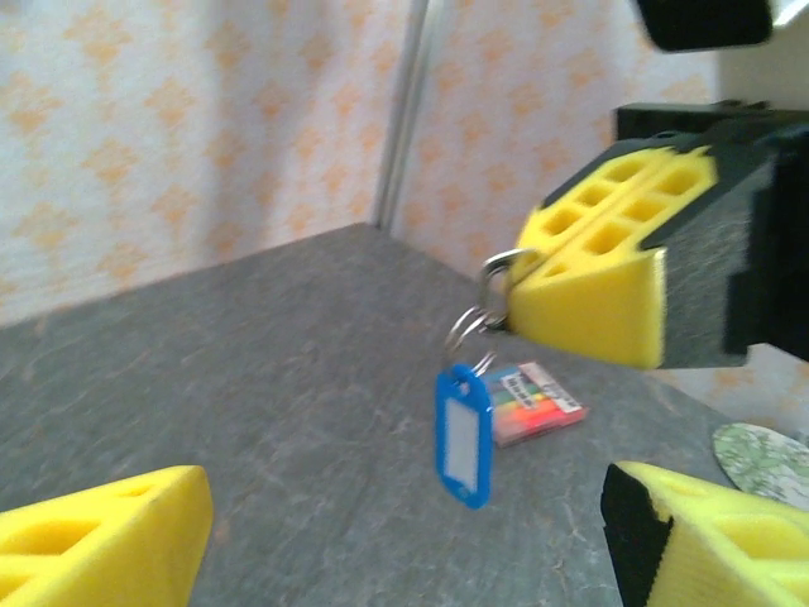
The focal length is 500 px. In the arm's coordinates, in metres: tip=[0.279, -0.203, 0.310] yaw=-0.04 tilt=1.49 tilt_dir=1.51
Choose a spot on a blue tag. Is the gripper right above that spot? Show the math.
Blue tag: at (464, 439)
Going straight down, the gripper lands: below the picture
Error right in the picture ≈ 0.024 m
Error up in the picture ≈ 0.045 m
Picture right, in the arm's axes = (cos(yaw), sin(yaw)) = (cos(-0.04), sin(-0.04)) = (0.999, -0.040)
Picture up, in the arm's axes = (-sin(yaw), cos(yaw)) = (0.040, 0.999)
Move = error right × picture right + error up × picture up = 0.024 × (0.999, -0.040) + 0.045 × (0.040, 0.999) = (0.026, 0.044) m
New position = tip + move = (0.279, -0.203) + (0.026, 0.044) = (0.305, -0.159) m
Distance to move = √(0.026² + 0.044²) = 0.051 m
Lined up (within 0.02 m)? 0.051 ≥ 0.02, so no
